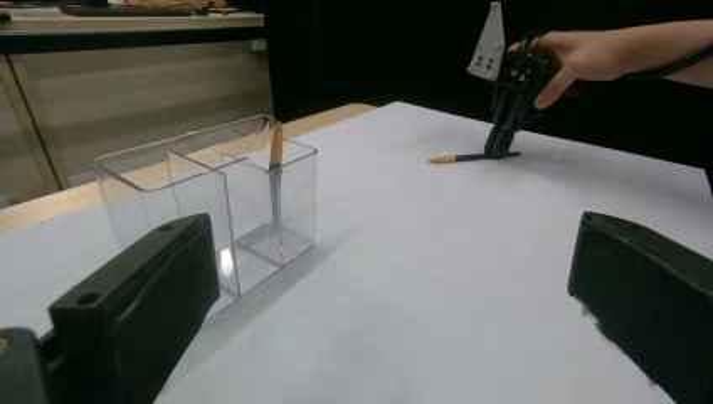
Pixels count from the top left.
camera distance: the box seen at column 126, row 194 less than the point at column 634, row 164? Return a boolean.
true
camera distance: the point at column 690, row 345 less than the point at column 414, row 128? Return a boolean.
true
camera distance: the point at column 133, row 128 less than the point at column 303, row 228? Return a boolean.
false
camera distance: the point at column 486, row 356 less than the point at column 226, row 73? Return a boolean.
true
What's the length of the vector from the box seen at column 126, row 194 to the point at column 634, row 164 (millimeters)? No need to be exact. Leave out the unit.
609
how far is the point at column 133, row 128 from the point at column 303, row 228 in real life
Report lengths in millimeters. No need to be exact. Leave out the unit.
1459
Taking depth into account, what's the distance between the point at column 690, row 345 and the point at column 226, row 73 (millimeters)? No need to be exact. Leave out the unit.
1905
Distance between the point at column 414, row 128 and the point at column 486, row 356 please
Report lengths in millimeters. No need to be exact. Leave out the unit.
438
